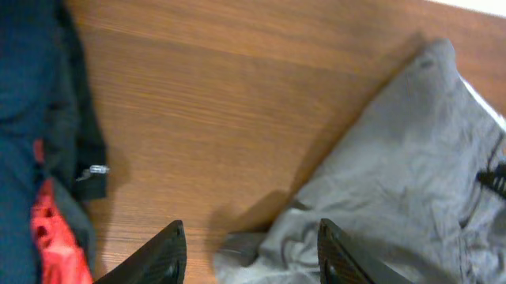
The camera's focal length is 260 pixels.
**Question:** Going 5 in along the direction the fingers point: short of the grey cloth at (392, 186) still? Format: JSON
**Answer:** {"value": true}

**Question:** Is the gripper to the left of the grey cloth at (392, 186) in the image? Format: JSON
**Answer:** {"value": true}

